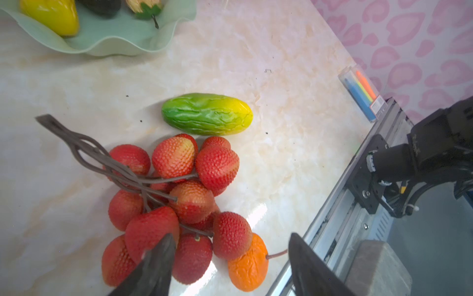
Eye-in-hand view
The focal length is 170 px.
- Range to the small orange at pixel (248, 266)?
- 0.159m
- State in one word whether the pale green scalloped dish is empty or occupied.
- Occupied
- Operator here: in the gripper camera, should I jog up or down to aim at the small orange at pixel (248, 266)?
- down
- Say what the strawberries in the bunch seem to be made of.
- They seem to be made of plastic or a similar artificial material.
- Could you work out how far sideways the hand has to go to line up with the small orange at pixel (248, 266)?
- right 0.017m
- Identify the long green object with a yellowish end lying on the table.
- It looks like a cucumber, probably an artificial one.
